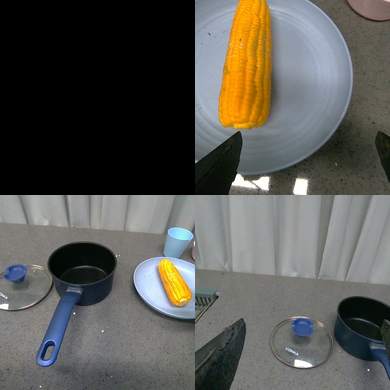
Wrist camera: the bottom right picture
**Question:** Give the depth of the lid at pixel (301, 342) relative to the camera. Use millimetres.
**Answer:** around 435 mm

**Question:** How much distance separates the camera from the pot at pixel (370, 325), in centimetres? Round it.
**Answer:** around 50 cm

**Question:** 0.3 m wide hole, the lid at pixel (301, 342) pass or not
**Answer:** yes

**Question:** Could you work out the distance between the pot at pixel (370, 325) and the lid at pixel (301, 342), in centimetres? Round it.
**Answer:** around 23 cm

